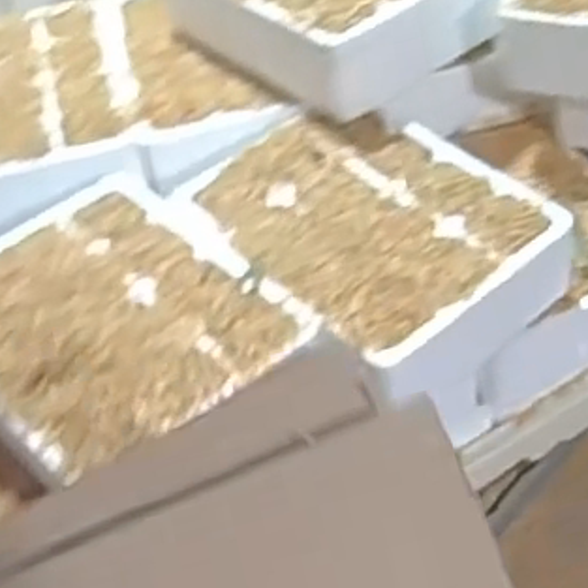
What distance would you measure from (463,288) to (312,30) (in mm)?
228

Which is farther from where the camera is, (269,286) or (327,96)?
(327,96)

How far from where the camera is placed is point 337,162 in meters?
0.81

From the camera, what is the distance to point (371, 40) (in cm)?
80.3

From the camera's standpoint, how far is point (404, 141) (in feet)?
2.70

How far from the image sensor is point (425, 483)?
0.37 meters

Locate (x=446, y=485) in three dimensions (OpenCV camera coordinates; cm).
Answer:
(5.3, 6.6, 37.5)

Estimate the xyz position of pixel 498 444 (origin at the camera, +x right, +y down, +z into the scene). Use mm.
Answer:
(163, 120, 861)

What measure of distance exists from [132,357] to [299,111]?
0.27 m

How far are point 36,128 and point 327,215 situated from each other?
26.9 centimetres

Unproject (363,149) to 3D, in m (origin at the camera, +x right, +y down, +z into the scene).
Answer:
(0.052, -0.108, 0.820)

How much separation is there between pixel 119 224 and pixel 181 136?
119 mm

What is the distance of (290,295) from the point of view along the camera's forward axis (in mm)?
723

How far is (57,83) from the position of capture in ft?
3.09

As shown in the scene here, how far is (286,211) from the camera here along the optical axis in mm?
786

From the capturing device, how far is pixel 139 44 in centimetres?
97.7

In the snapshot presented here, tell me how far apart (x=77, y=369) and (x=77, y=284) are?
0.07 meters

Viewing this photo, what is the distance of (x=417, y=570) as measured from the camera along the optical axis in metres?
0.37

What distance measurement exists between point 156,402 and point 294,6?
33.9 cm
